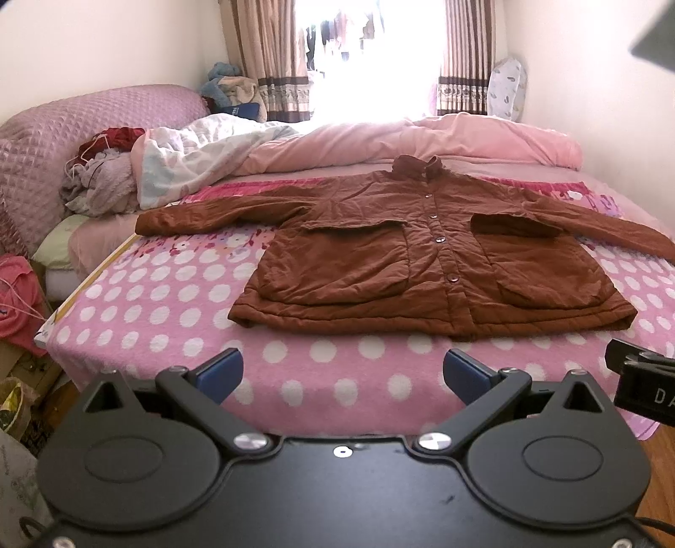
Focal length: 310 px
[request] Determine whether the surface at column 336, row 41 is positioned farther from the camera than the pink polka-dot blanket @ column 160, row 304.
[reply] Yes
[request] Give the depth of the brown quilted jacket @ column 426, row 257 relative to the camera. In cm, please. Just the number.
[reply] 44.5
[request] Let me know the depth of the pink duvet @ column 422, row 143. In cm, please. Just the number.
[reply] 105.6
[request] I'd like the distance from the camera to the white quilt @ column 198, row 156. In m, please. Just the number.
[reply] 0.949
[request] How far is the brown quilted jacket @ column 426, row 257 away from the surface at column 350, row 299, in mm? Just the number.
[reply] 134
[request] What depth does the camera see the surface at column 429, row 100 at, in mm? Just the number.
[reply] 2560
